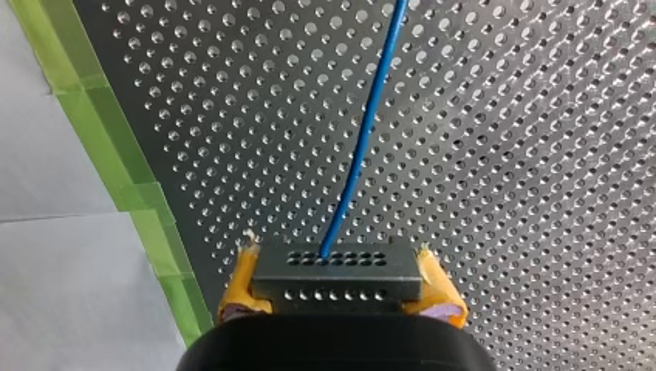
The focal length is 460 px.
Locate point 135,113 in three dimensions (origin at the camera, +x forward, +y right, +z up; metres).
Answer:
(0.401, -0.167, 0.073)

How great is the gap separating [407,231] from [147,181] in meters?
0.249

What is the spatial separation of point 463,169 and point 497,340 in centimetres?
22.1

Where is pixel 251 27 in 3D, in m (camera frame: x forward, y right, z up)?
(0.362, -0.061, 0.133)

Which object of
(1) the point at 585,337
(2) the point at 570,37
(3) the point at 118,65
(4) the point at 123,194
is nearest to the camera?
(2) the point at 570,37

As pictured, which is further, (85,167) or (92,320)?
(92,320)

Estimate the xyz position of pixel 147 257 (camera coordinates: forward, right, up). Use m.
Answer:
(0.480, -0.187, -0.061)

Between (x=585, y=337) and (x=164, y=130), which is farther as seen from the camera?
(x=585, y=337)

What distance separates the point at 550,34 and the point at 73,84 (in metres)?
0.384

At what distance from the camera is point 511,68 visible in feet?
1.209

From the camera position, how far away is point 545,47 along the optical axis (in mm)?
360

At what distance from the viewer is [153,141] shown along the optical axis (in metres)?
0.414

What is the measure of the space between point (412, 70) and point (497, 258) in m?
0.209

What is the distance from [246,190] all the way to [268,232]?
50 millimetres

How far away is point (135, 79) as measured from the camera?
387 mm

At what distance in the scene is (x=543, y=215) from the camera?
43.8 centimetres

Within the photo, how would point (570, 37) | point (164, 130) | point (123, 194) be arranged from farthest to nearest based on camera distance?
point (123, 194)
point (164, 130)
point (570, 37)

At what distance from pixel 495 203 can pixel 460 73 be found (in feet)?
0.423

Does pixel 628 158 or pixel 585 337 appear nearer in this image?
pixel 628 158

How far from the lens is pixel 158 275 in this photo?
1.610 feet

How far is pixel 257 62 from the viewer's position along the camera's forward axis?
37.5 centimetres

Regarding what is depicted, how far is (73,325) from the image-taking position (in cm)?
54.8

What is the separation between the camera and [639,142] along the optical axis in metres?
0.398
